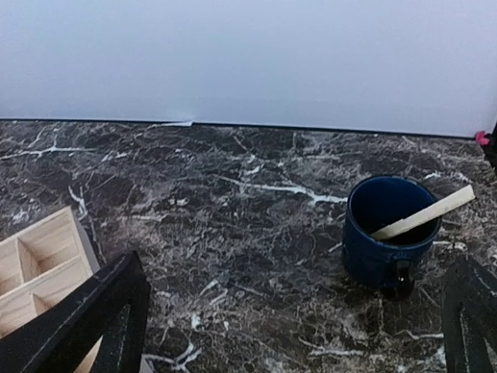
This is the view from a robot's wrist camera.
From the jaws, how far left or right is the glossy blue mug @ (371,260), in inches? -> Right: 2.8 inches
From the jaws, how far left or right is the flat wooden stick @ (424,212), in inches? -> Right: 4.8 inches
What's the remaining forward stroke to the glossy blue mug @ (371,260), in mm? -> 123 millimeters
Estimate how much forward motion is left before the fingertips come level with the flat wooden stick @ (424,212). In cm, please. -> 15.1 centimeters
